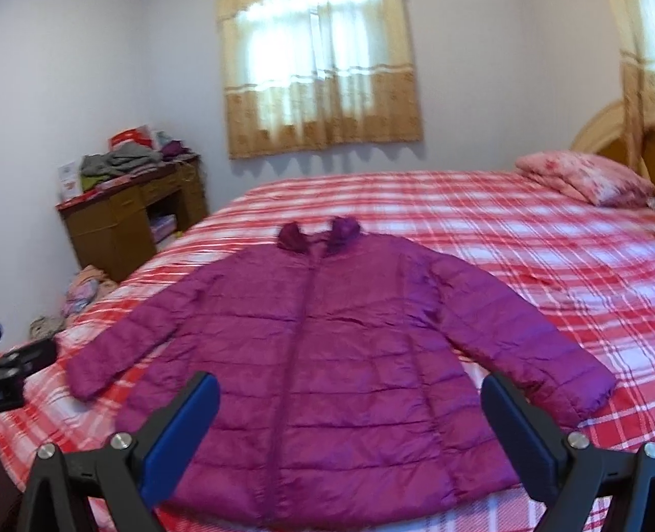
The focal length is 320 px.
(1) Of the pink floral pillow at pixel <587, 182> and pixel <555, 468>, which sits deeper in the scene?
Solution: the pink floral pillow at pixel <587, 182>
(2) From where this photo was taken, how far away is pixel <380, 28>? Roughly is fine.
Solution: roughly 176 cm
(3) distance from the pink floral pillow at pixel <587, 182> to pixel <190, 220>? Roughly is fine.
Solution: roughly 251 cm
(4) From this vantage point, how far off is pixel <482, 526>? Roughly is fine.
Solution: roughly 17 cm
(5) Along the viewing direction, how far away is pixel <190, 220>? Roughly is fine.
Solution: roughly 231 cm
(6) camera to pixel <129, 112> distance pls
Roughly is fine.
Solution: roughly 211 cm
